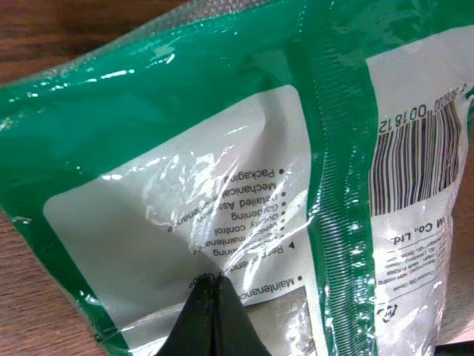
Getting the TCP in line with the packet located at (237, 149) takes 1 cm right and 4 cm up.
